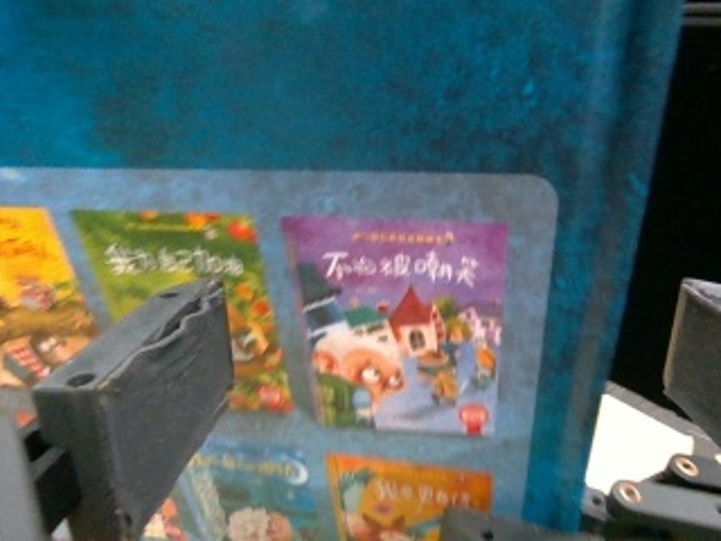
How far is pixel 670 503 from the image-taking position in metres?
0.129

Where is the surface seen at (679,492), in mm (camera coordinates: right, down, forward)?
(91, 63, 131)

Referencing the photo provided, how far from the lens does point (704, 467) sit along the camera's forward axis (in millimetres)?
139

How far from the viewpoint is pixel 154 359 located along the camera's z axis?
0.247 feet

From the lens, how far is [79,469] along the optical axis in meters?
0.068

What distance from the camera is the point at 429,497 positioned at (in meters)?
0.136

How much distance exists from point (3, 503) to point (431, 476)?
101 mm

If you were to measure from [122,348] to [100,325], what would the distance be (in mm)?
61

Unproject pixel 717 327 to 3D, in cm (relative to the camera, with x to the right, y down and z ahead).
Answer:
(6.1, 1.0, 7.8)

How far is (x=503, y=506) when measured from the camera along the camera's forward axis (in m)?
0.123

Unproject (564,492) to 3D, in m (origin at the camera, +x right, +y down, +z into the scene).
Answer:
(0.054, 0.059, 0.124)

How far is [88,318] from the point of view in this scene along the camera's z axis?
0.126 metres

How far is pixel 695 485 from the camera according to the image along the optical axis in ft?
0.448

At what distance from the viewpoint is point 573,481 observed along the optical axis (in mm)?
122
